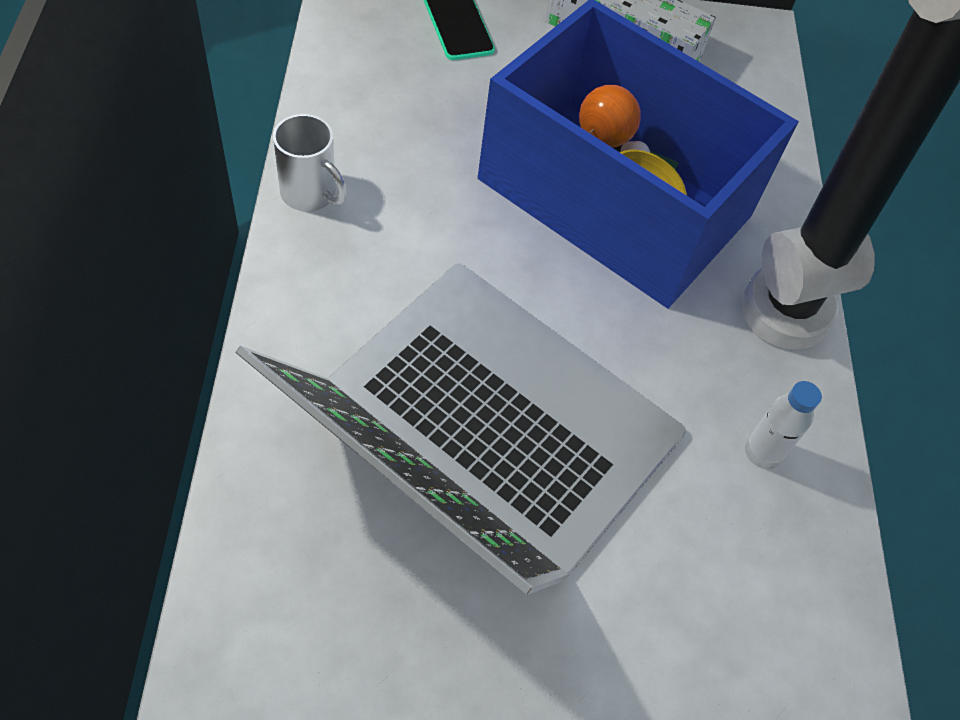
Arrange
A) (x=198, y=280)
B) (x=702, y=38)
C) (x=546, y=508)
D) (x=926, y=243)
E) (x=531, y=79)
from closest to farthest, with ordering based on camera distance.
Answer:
1. (x=546, y=508)
2. (x=531, y=79)
3. (x=702, y=38)
4. (x=198, y=280)
5. (x=926, y=243)

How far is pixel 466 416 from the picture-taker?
108.3 cm

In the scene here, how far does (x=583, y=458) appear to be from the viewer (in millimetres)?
1070

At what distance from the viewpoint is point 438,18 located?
1423 mm

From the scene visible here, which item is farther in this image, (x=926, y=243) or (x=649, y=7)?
(x=926, y=243)

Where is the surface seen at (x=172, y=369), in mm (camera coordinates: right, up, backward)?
(-512, -16, -1650)

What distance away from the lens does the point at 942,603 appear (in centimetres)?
178.2

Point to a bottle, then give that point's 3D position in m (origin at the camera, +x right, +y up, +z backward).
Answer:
(783, 425), at (0.313, -0.067, -1.021)

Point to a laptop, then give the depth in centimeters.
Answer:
[490,426], 108.0 centimeters

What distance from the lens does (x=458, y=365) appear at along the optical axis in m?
1.116

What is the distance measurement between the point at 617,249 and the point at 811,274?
0.749 feet

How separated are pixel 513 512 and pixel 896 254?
5.010ft

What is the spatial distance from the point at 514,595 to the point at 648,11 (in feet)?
2.741

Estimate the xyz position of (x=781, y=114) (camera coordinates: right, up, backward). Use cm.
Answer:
(35.0, 28.5, -114.9)

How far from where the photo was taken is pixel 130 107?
1.313m

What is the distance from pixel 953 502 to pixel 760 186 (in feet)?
3.318

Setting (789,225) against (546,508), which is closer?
(546,508)

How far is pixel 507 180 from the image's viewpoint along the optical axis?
4.073 feet

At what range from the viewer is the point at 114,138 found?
49.70 inches
